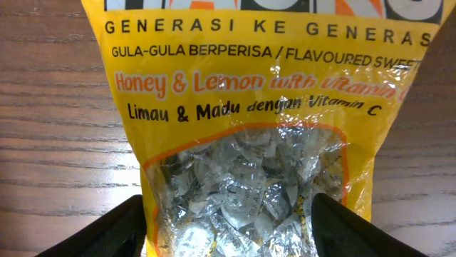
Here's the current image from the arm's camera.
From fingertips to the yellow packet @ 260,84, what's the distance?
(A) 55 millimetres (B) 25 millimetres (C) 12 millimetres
A
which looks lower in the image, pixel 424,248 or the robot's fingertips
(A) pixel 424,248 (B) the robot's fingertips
A
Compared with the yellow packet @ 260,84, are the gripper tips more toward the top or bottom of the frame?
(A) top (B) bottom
B
